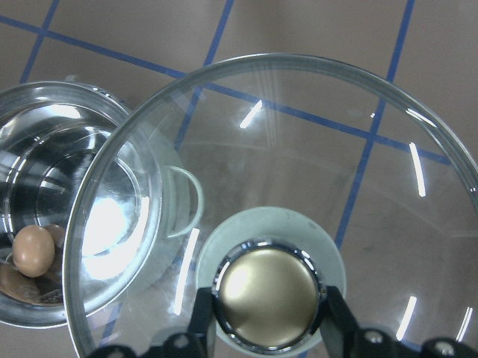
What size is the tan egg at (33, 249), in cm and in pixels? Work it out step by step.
Actual size: about 6.0 cm
Endpoints: (33, 225), (33, 277)
Apparent size = 277 - 225 = 52 px
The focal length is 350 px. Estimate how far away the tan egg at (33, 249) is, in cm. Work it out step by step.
Depth = focal length * actual size / apparent size = 350 * 6.0 / 52 = 40.4 cm
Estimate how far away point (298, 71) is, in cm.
20.8
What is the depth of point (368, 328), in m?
0.12
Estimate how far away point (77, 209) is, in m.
0.20
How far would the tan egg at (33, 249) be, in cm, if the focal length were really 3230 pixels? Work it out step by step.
Depth = focal length * actual size / apparent size = 3230 * 6.0 / 52 = 372.7 cm
